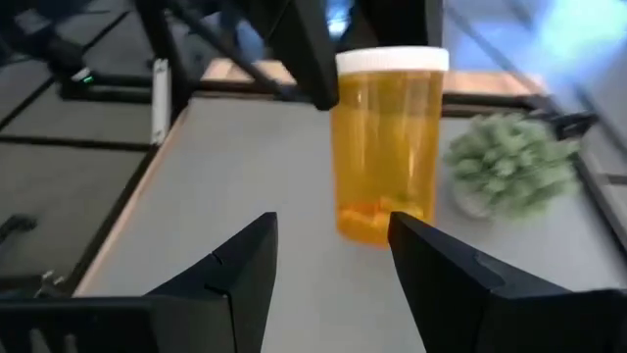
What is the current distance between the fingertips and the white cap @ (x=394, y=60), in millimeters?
59 millimeters.

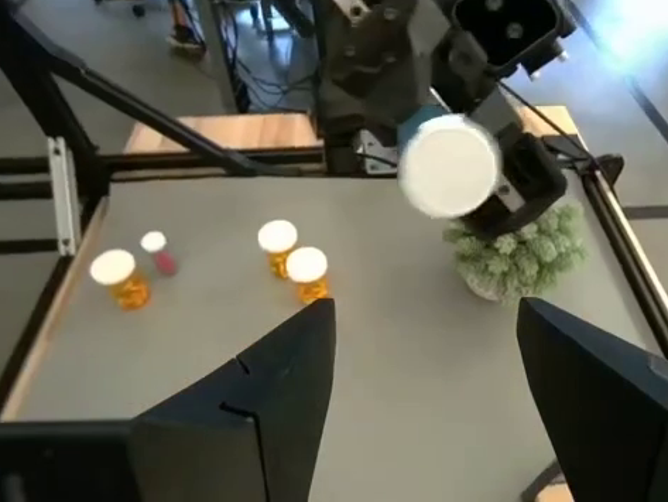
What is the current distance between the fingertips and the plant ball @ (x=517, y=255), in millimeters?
388 millimeters.

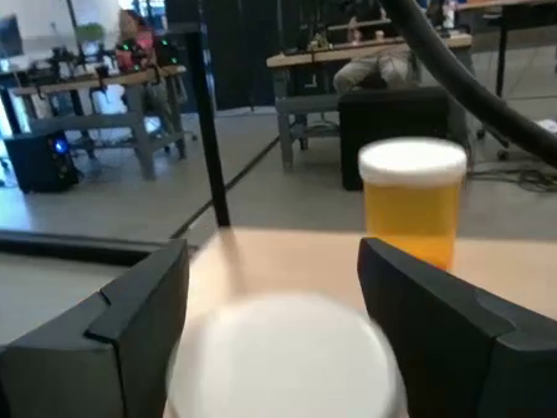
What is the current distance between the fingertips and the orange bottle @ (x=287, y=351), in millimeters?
36 millimeters.

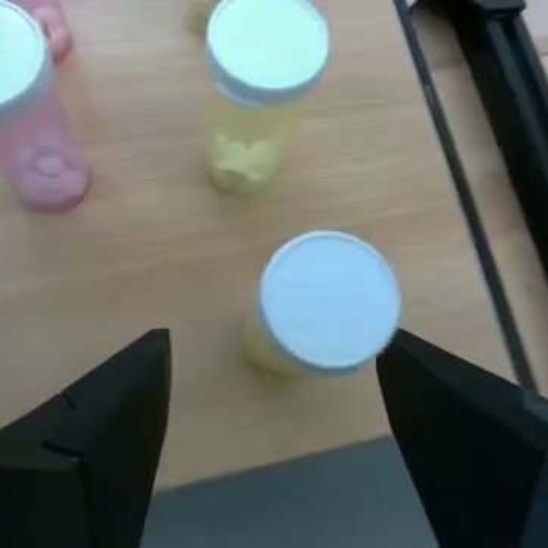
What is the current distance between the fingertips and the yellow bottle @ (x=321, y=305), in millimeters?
24 millimeters.

